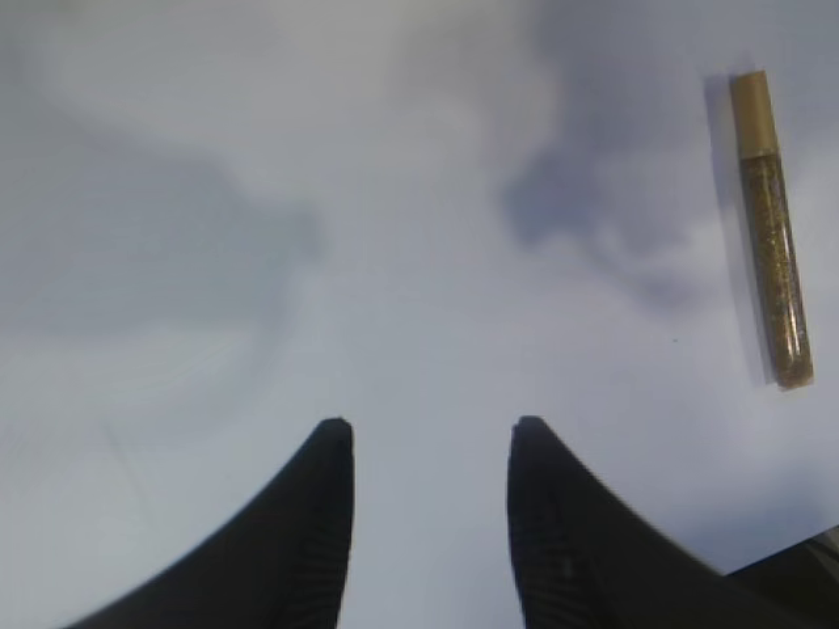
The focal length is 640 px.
the glue stick along-axis distance ahead of gripper:
15.0 cm
the glue stick side relative to gripper (left/right):
right
the glue stick height off gripper centerline, wrist view:
up: 0.3 cm
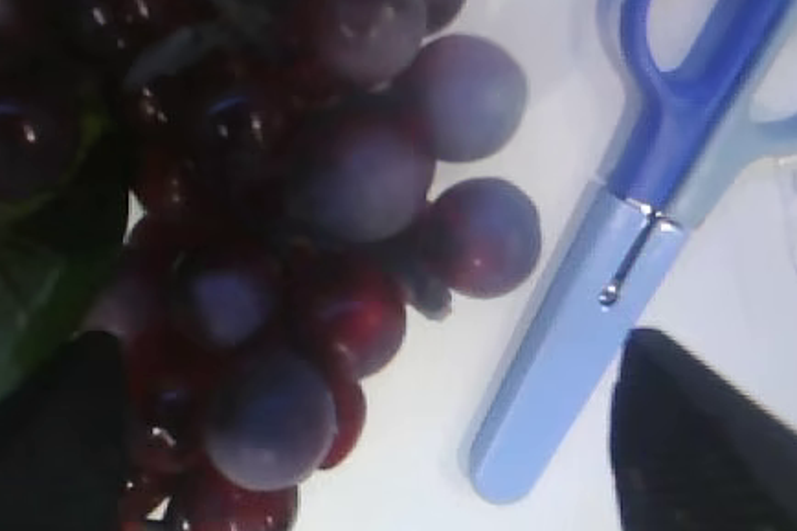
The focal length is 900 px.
the blue scissors at (x=667, y=184) along-axis distance ahead of gripper:
6.0 cm
the blue scissors at (x=667, y=184) side relative to gripper (left/right):
right
the blue scissors at (x=667, y=184) height off gripper centerline, wrist view:
up: 0.5 cm
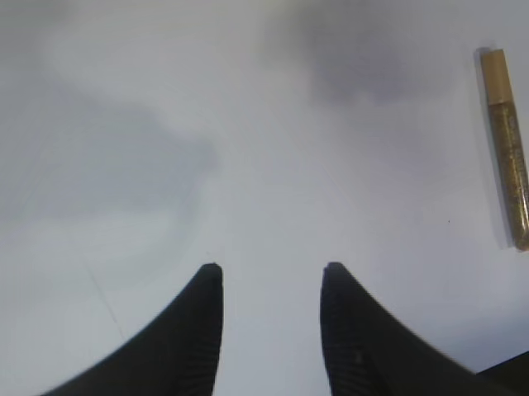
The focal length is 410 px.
the glue at (x=506, y=148) along-axis distance ahead of gripper:
14.6 cm
the glue at (x=506, y=148) side relative to gripper (left/right):
right
the glue at (x=506, y=148) height off gripper centerline, wrist view:
up: 0.2 cm
